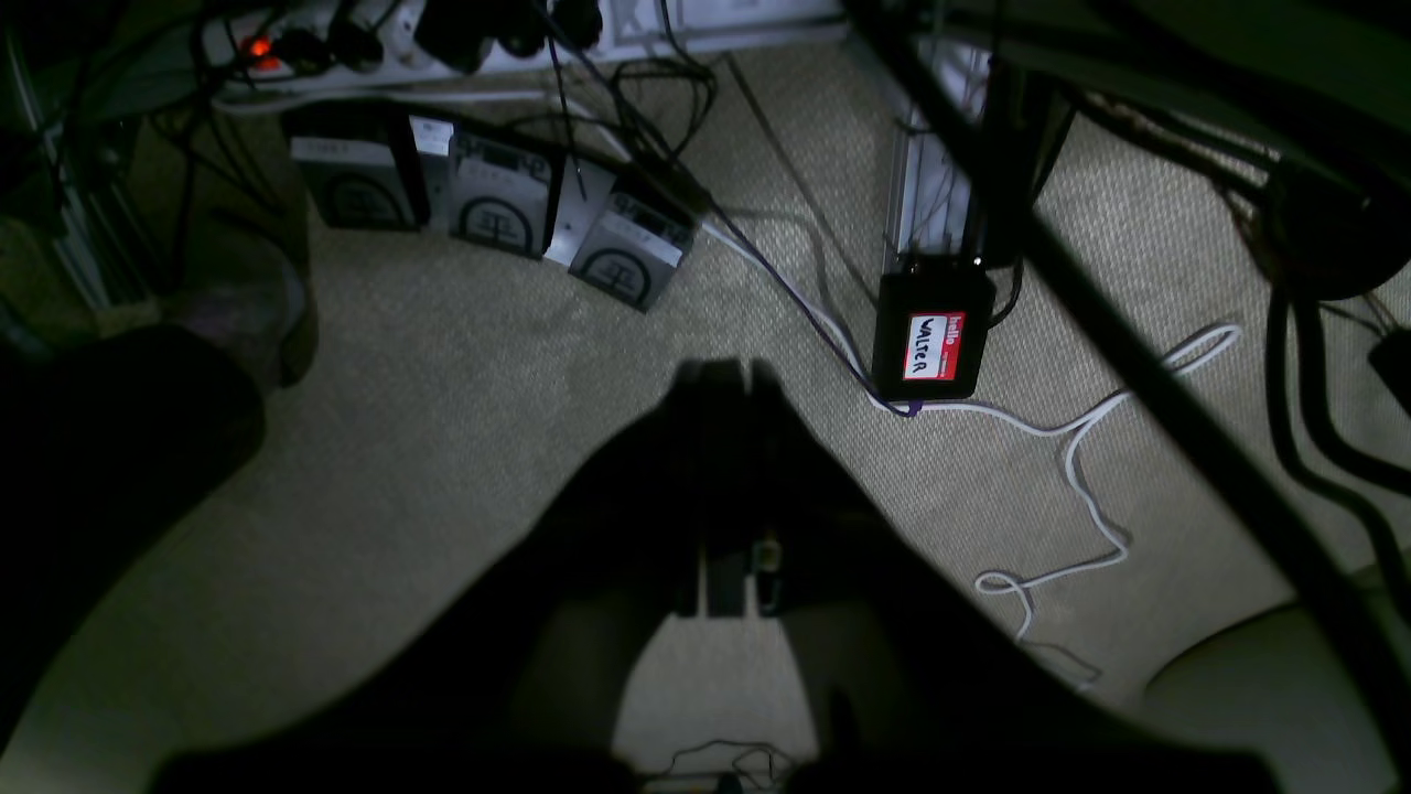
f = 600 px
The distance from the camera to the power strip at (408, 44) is 43.6 centimetres.
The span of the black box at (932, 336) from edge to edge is 10.6 centimetres.
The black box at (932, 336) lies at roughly 59.1 centimetres from the camera.
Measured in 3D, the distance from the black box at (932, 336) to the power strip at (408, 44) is 50.5 centimetres.
